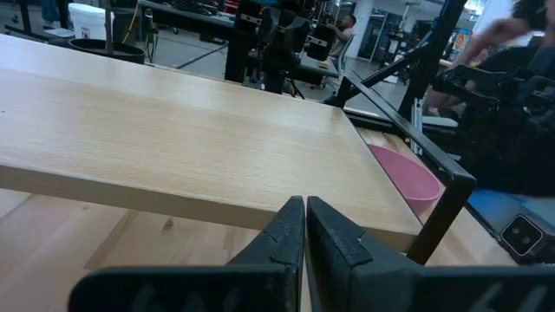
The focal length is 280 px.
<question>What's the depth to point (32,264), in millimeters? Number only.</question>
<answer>230</answer>
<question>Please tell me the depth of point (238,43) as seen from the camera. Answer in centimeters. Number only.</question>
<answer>105.0</answer>
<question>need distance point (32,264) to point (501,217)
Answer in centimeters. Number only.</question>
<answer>56.8</answer>
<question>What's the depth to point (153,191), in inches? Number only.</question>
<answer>5.0</answer>
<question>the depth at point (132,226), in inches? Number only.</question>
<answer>11.3</answer>
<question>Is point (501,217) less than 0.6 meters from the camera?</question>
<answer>Yes</answer>
